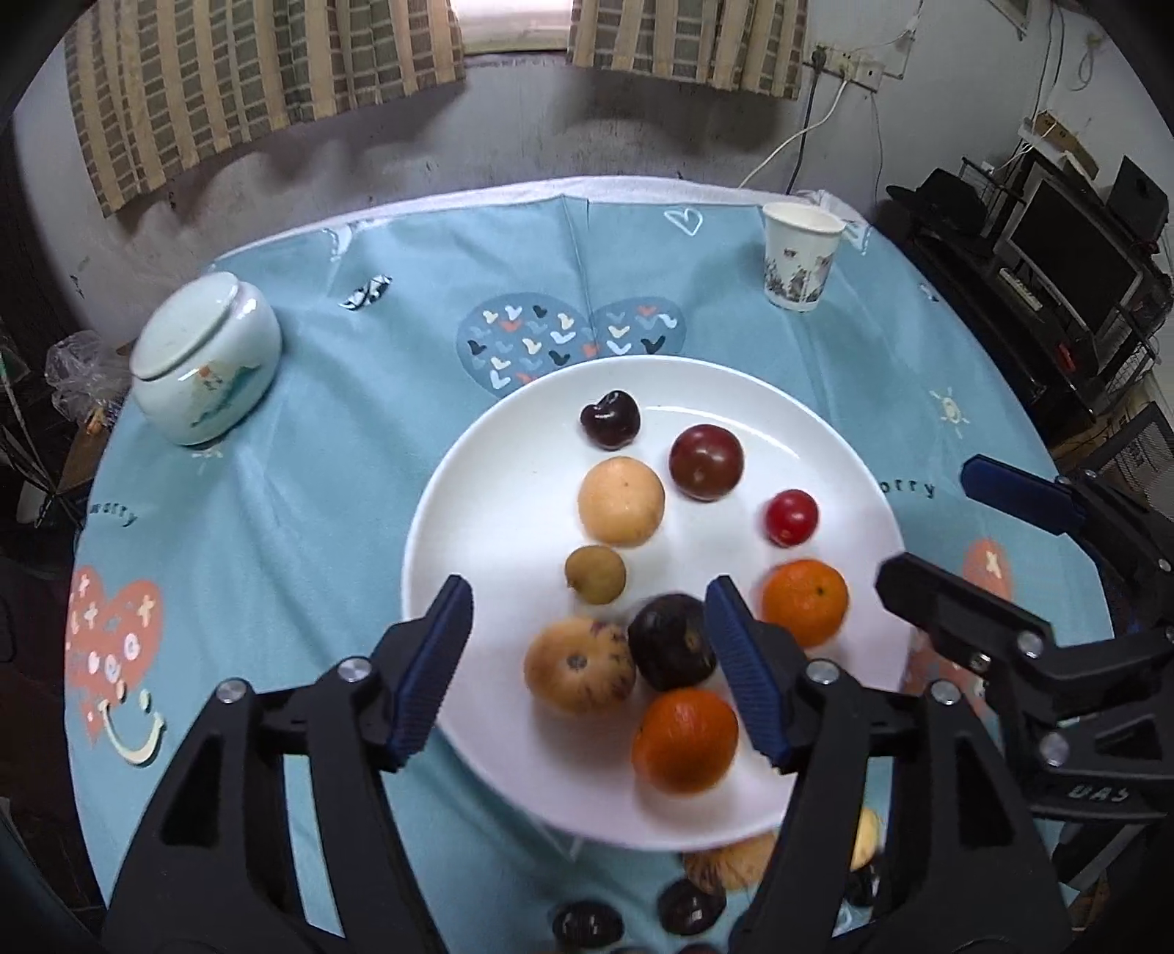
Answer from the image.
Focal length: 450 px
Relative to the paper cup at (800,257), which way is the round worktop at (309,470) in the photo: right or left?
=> Left
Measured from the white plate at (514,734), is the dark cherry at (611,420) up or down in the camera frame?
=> Up
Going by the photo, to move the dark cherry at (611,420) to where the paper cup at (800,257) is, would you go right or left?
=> Right
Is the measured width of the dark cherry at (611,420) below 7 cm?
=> Yep
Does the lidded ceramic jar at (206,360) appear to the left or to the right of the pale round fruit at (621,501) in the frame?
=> Left
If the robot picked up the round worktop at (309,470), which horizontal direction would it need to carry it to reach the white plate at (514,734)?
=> Right
